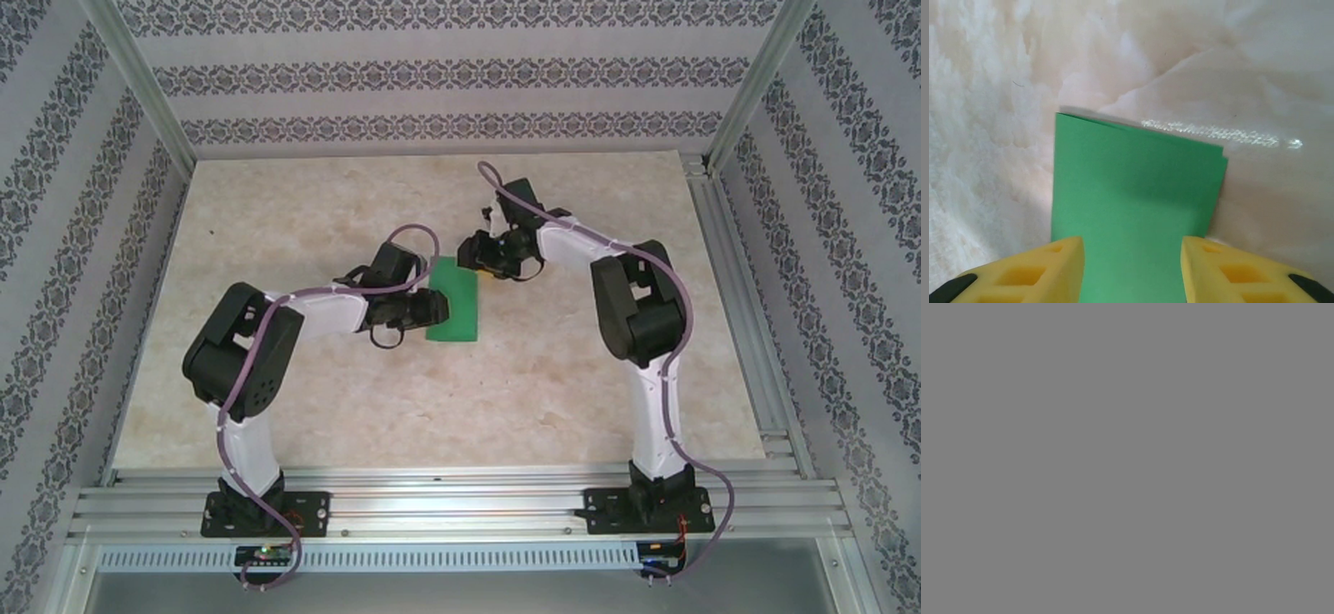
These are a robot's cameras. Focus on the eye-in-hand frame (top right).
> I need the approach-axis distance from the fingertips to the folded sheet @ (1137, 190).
3.0 centimeters forward.
